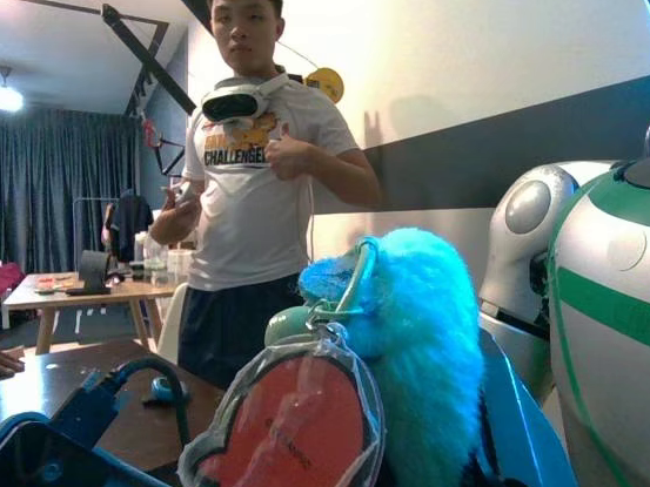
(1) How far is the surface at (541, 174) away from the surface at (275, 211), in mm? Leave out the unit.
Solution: 772
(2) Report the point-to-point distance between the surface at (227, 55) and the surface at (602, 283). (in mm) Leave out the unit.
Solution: 972
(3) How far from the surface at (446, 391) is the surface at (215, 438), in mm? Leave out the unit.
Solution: 37
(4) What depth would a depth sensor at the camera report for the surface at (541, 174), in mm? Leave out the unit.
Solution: 345
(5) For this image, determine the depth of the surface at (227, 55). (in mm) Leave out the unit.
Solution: 1043
